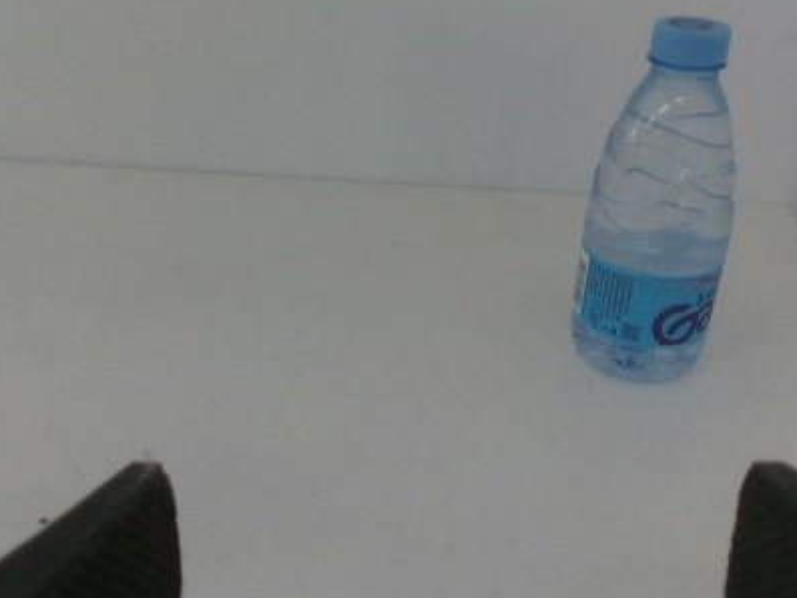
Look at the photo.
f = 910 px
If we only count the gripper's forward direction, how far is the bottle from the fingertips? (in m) Something like 0.275 m.
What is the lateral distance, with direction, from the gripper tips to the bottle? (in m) 0.100 m right, more or less.
